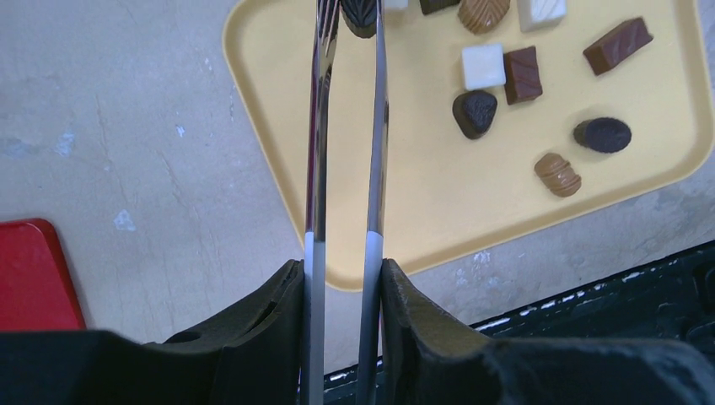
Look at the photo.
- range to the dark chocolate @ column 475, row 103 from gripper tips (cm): 15.9
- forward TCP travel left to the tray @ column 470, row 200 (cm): 10.6
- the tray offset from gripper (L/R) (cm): right by 8.9
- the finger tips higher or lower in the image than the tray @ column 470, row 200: lower
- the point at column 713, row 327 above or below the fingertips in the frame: below
